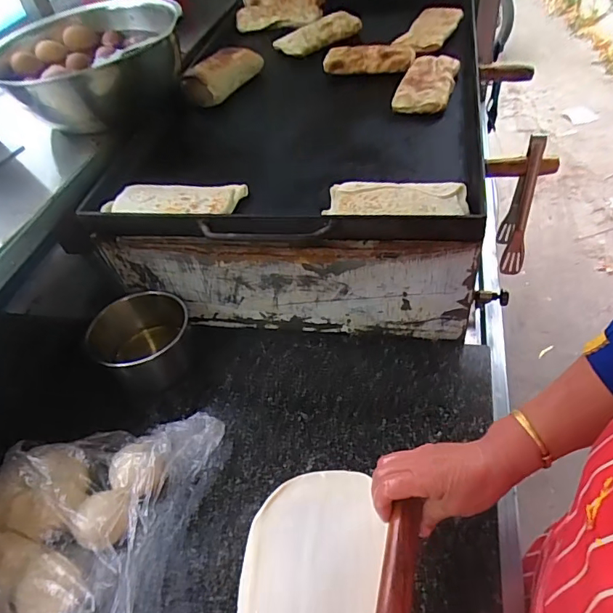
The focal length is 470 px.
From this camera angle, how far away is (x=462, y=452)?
420 millimetres

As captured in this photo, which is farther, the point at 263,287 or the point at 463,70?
the point at 463,70

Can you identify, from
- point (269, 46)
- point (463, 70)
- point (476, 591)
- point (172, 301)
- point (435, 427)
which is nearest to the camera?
point (476, 591)

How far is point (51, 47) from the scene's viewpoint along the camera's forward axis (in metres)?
0.79

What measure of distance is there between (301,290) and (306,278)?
0.078 ft

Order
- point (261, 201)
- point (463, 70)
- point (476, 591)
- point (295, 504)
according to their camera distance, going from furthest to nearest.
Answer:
point (463, 70)
point (261, 201)
point (295, 504)
point (476, 591)

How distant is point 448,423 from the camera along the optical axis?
1.845ft

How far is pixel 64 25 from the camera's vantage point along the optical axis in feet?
2.62

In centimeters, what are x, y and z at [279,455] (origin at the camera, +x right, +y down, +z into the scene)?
(-3.1, 18.4, 56.3)

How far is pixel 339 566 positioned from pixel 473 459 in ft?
0.59

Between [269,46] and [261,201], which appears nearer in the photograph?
[261,201]

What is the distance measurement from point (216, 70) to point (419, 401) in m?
0.63

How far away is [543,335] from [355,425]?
4.360ft

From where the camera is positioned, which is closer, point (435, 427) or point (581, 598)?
point (581, 598)

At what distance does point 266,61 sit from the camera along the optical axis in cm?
90.9

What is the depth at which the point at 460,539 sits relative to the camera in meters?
0.46

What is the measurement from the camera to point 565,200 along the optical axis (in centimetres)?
210.3

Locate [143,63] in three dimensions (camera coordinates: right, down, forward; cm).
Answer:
(-20.6, -30.6, 66.8)

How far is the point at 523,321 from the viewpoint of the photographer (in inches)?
67.28

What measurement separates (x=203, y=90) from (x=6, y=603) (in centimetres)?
75.2

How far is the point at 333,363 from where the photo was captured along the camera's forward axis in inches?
25.91

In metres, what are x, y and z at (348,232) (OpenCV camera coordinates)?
(0.050, -0.083, 0.562)

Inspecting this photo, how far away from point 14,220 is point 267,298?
0.38 meters
